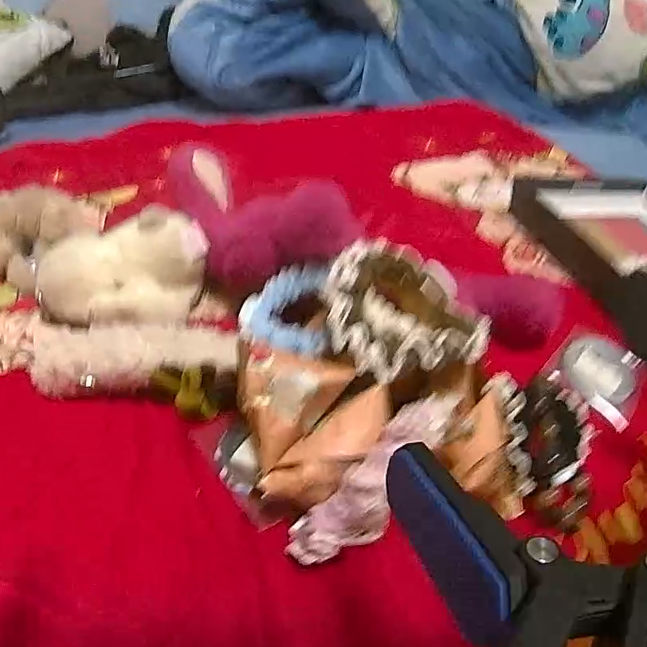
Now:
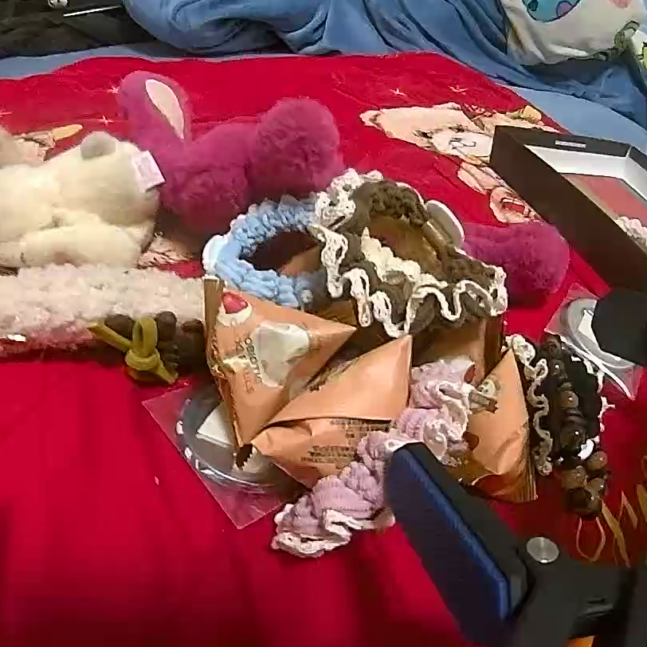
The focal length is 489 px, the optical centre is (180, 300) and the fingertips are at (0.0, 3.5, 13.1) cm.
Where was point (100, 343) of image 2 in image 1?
[155, 386]
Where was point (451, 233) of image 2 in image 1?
[445, 291]
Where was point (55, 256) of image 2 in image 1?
[118, 314]
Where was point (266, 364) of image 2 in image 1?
[283, 404]
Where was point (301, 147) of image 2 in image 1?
[317, 226]
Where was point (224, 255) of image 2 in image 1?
[257, 313]
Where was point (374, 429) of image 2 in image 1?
[350, 467]
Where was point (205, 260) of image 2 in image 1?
[241, 319]
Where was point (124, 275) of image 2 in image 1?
[175, 330]
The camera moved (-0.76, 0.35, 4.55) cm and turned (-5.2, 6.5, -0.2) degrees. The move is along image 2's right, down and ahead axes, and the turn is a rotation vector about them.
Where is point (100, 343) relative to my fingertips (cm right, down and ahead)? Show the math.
Match in image 1: (155, 386)
Lens distortion: small
Without the rotation = (155, 386) rotated by (5.2, -6.5, 0.2) degrees = (99, 341)
Parallax in y = 341 − 343 = -2 px, too small to triangulate
Depth by eye ≈ 18.3 cm
Right of the camera = (x − centre x) × depth / focal length = (100 − 180) × 18.3 / 489 = -3.0 cm
Down from the camera = (y − centre y) × depth / focal length = (343 − 300) × 18.3 / 489 = 1.6 cm
From the fingertips = (right, down, depth) − fingertips = (-3.0, 1.6, 18.3) − (0.0, 3.5, 13.1) = (-3.0, -1.9, 5.2) cm
Between the fingers? no
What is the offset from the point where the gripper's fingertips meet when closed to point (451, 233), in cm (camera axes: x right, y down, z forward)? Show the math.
Match in image 1: (445, 291)
Lens distortion: large, but it has little effect on this depth
Without the rotation = (445, 291) rotated by (5.2, -6.5, 0.2) degrees = (378, 249)
Parallax in x = 378 − 451 = -73 px
Pixels from centre = 378 − 180 = 198 px
Depth = (focal length × move right − pixels from centre × move ahead) / parallax = (489 × (-0.76) − 198 × 4.55) / (-73) = (-371.64 − 900.9) / (-73) = -1272.54 / (-73) = 17.4 cm
Right of the camera ≈ 10.9 cm
Down from the camera ≈ -2.7 cm
From the fingertips = (right, down, depth) − fingertips = (10.9, -2.7, 17.4) − (0.0, 3.5, 13.1) = (10.9, -6.2, 4.3) cm
Between the fingers? no
